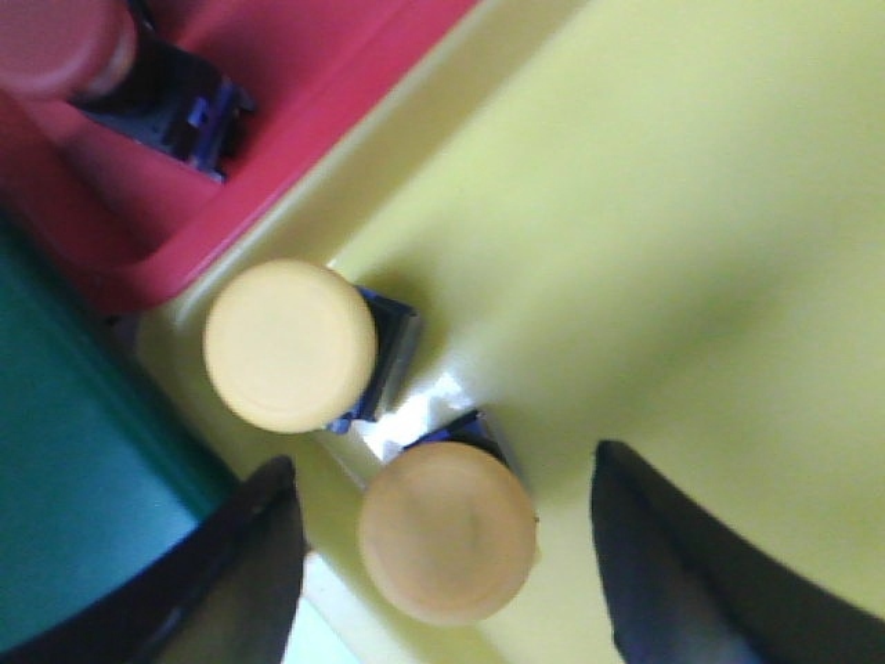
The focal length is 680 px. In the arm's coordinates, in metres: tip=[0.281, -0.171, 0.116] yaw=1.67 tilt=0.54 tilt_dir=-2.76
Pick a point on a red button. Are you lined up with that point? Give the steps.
Red button: pixel (54, 44)
Spot straight below the gripper: (468, 490)
Gap right in the image ≈ -0.089 m
Gap up in the image ≈ 0.100 m
Image right, in the arm's axes = (cos(yaw), sin(yaw)) = (cos(1.67), sin(1.67)) = (-0.099, 0.995)
Image up, in the arm's axes = (-sin(yaw), cos(yaw)) = (-0.995, -0.099)
Move = gap right * image right + gap up * image up = -0.089 * (-0.099, 0.995) + 0.100 * (-0.995, -0.099) = (-0.091, -0.098) m
Goal = tip + move = (0.281, -0.171) + (-0.091, -0.098) = (0.190, -0.269) m
Distance to move = sqrt((-0.091)^2 + (-0.098)^2) = 0.134 m
Lined up (within 0.02 m)? 0.134 >= 0.02, so no
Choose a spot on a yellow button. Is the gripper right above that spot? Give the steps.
Yellow button: pixel (448, 530)
Spot straight below the gripper: (468, 490)
Gap right in the image ≈ -0.004 m
Gap up in the image ≈ -0.008 m
Image right, in the arm's axes = (cos(yaw), sin(yaw)) = (cos(1.67), sin(1.67)) = (-0.099, 0.995)
Image up, in the arm's axes = (-sin(yaw), cos(yaw)) = (-0.995, -0.099)
Move = gap right * image right + gap up * image up = -0.004 * (-0.099, 0.995) + (-0.008) * (-0.995, -0.099) = (0.008, -0.003) m
Goal = tip + move = (0.281, -0.171) + (0.008, -0.003) = (0.289, -0.174) m
Distance to move = sqrt(0.008^2 + (-0.003)^2) = 0.009 m
Lined up (within 0.02 m)? 0.009 < 0.02, so yes
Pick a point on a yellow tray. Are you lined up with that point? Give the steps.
Yellow tray: pixel (664, 235)
Spot straight below the gripper: (468, 490)
Gap right in the image ≈ 0.053 m
Gap up in the image ≈ 0.069 m
Image right, in the arm's axes = (cos(yaw), sin(yaw)) = (cos(1.67), sin(1.67)) = (-0.099, 0.995)
Image up, in the arm's axes = (-sin(yaw), cos(yaw)) = (-0.995, -0.099)
Move = gap right * image right + gap up * image up = 0.053 * (-0.099, 0.995) + 0.069 * (-0.995, -0.099) = (-0.074, 0.046) m
Goal = tip + move = (0.281, -0.171) + (-0.074, 0.046) = (0.207, -0.125) m
Distance to move = sqrt((-0.074)^2 + 0.046^2) = 0.087 m
Lined up (within 0.02 m)? 0.087 >= 0.02, so no
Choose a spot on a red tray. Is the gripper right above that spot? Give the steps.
Red tray: pixel (325, 97)
Spot straight below the gripper: (468, 490)
Gap right in the image ≈ -0.042 m
Gap up in the image ≈ 0.107 m
Image right, in the arm's axes = (cos(yaw), sin(yaw)) = (cos(1.67), sin(1.67)) = (-0.099, 0.995)
Image up, in the arm's axes = (-sin(yaw), cos(yaw)) = (-0.995, -0.099)
Move = gap right * image right + gap up * image up = -0.042 * (-0.099, 0.995) + 0.107 * (-0.995, -0.099) = (-0.102, -0.052) m
Goal = tip + move = (0.281, -0.171) + (-0.102, -0.052) = (0.179, -0.223) m
Distance to move = sqrt((-0.102)^2 + (-0.052)^2) = 0.114 m
Lined up (within 0.02 m)? 0.114 >= 0.02, so no
